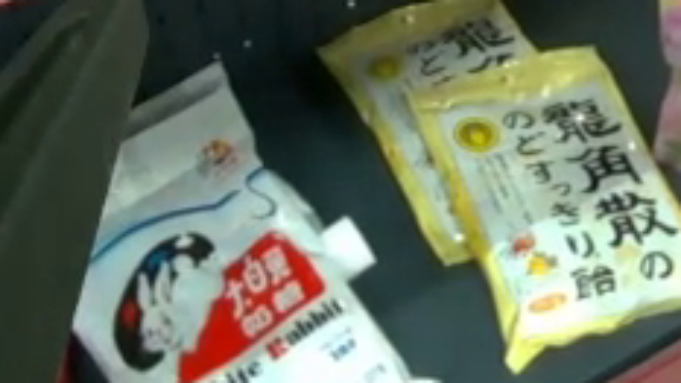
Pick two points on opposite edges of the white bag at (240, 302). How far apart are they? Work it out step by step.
Physical size ~ 12.0 cm
Opposite edges: (110, 378), (328, 252)
Size in pixels = sqrt((328 - 110)**2 + (378 - 252)**2) = 252 px
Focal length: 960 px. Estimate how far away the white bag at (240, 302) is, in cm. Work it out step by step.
Distance from the camera = focal length * physical size / size in pixels = 960 * 12.0 / 252 = 45.7 cm
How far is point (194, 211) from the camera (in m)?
0.513
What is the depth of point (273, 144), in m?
0.597
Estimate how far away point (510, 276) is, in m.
0.516
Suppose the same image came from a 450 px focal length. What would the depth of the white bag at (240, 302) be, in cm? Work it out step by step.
Distance from the camera = focal length * physical size / size in pixels = 450 * 12.0 / 252 = 21.4 cm
